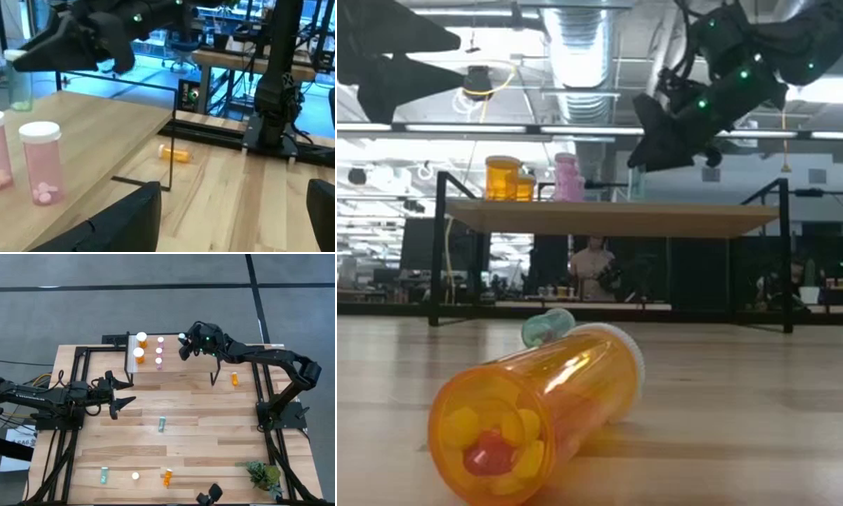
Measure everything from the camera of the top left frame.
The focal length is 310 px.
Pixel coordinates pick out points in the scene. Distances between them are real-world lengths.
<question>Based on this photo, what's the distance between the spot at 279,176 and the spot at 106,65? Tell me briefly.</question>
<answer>~41.2 cm</answer>
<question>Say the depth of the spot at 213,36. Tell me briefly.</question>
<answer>About 212.0 cm from the camera.</answer>
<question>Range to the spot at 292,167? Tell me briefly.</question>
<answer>Estimated at 63.2 cm.</answer>
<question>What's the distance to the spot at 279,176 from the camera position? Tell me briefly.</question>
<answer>Somewhere near 59.5 cm.</answer>
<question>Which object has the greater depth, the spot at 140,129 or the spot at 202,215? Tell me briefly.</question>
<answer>Farther: the spot at 202,215</answer>
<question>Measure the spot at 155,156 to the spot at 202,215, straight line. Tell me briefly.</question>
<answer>I get 20.5 cm.</answer>
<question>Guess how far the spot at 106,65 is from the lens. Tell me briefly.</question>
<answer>About 35.8 cm.</answer>
